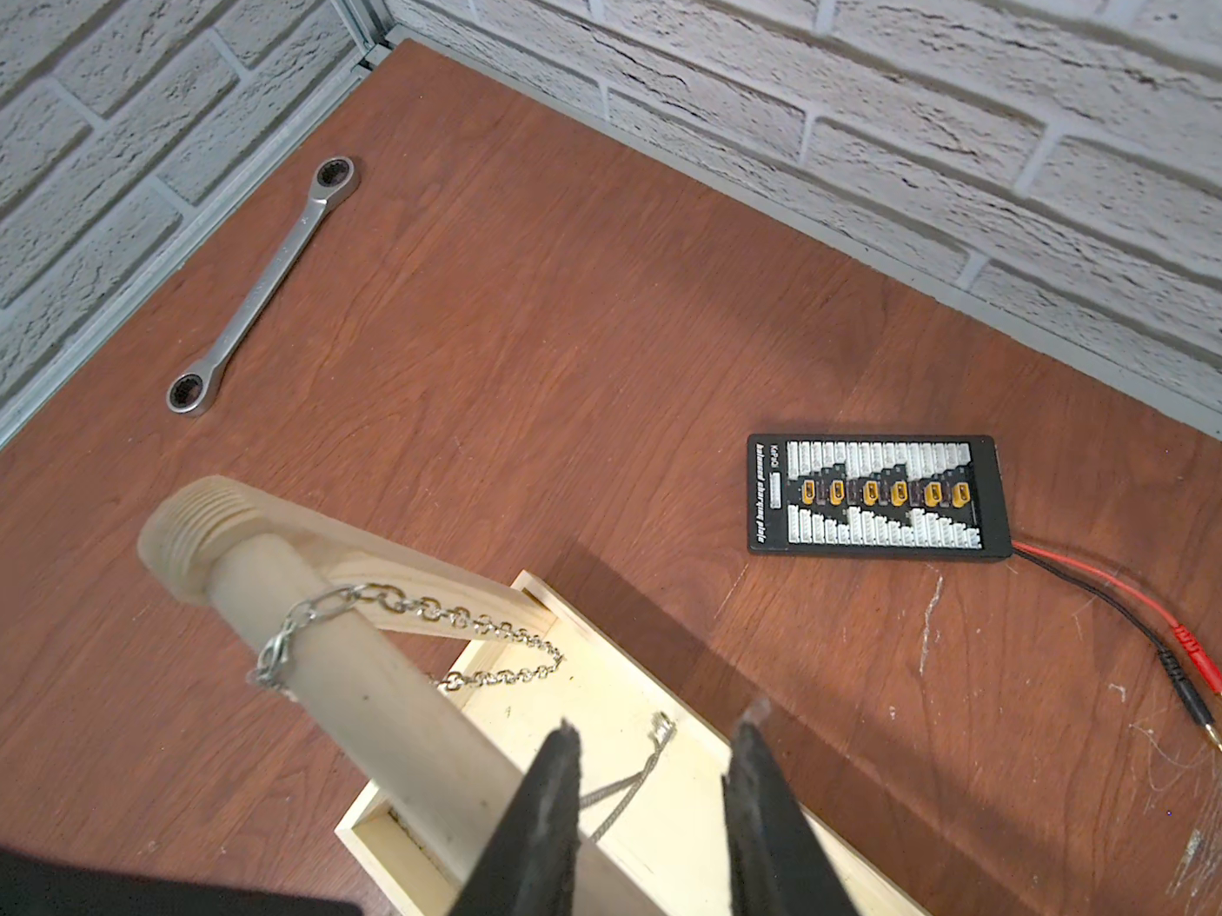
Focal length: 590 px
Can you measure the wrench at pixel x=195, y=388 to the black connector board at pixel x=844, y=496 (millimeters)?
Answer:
That's roughly 462 millimeters.
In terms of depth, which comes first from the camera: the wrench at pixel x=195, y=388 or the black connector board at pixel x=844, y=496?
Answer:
Should be the black connector board.
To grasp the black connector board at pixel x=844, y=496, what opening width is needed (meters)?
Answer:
That'd be about 0.07 meters.
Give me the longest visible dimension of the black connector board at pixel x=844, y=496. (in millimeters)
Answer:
It's about 142 millimeters long.
